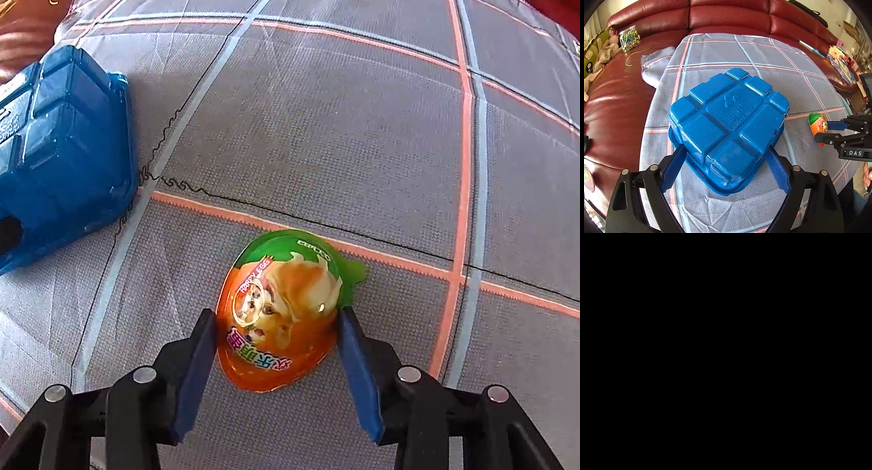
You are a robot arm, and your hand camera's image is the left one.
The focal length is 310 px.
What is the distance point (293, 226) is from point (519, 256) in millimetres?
126

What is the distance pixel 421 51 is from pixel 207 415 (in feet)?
0.850

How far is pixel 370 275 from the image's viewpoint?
13.6cm

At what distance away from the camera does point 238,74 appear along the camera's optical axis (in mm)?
174

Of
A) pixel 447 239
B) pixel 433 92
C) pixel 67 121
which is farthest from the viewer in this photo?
pixel 433 92

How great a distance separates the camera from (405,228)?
14.3cm

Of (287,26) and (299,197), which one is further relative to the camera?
(287,26)

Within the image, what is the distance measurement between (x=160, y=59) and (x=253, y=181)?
0.419 ft

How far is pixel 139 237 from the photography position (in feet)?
0.470

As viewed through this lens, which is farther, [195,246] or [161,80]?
[161,80]

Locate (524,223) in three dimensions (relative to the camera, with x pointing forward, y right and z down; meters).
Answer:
(0.142, 0.136, -0.007)

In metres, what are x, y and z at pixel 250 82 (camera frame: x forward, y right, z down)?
(0.172, -0.023, -0.093)

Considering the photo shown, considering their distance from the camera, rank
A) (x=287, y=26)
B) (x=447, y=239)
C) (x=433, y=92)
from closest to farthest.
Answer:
(x=447, y=239) < (x=433, y=92) < (x=287, y=26)

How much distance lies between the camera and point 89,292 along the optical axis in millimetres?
135

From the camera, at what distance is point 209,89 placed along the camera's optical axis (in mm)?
171

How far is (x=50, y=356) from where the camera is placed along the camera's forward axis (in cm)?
12.3

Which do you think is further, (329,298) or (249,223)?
(249,223)

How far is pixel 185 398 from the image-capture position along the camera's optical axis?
0.233 ft

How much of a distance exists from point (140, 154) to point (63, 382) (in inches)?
5.33

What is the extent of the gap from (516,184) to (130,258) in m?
0.219

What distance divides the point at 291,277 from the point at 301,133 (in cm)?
8.7

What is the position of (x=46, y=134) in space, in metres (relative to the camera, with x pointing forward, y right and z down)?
(0.098, -0.103, -0.044)

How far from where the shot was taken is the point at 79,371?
12.2 cm
